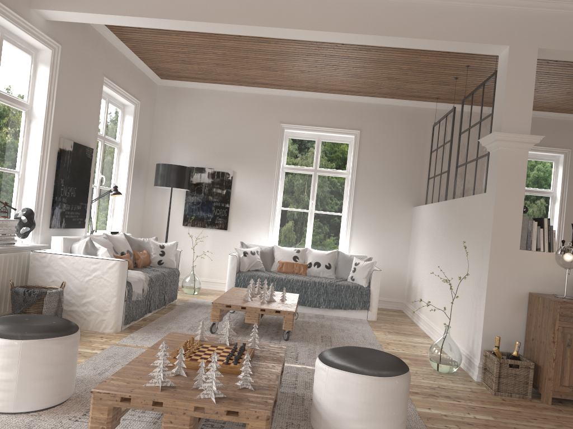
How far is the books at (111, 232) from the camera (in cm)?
642.0
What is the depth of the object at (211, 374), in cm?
218.7
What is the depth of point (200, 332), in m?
3.136
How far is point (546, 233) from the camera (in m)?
4.056
